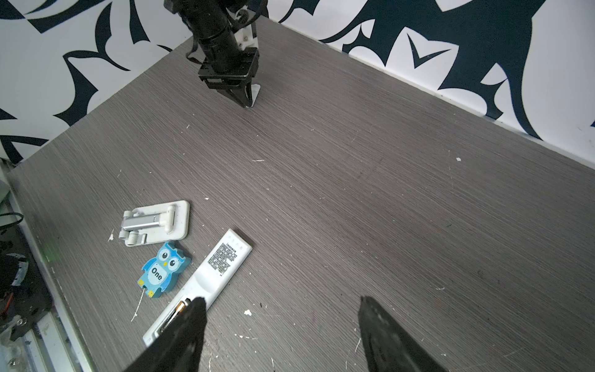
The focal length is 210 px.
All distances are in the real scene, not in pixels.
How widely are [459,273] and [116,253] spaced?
21.42 inches

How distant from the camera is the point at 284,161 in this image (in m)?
0.398

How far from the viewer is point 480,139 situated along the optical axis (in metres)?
0.375

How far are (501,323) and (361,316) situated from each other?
0.324 meters

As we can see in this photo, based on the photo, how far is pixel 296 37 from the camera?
548 millimetres

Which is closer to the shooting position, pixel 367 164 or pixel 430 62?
pixel 367 164

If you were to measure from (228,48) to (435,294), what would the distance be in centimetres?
46.0

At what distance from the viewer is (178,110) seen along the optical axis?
0.486m

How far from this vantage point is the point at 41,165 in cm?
46.4

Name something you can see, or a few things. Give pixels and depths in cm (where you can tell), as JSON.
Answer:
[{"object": "grey-white folding stand", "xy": [157, 222], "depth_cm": 34.9}, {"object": "small white battery cover", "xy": [256, 93]}, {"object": "white remote control", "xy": [222, 267], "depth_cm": 31.4}]

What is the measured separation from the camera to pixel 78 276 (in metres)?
0.353

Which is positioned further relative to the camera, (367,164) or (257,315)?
(367,164)

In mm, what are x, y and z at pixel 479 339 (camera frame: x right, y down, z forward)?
(249, 179, 263)

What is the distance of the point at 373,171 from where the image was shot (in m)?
0.371

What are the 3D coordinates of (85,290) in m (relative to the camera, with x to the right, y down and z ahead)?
(-0.326, 0.157, 0.342)

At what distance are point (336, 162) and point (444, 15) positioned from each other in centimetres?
30.3

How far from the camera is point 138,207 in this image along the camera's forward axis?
38.1 centimetres

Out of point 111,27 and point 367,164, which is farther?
point 111,27
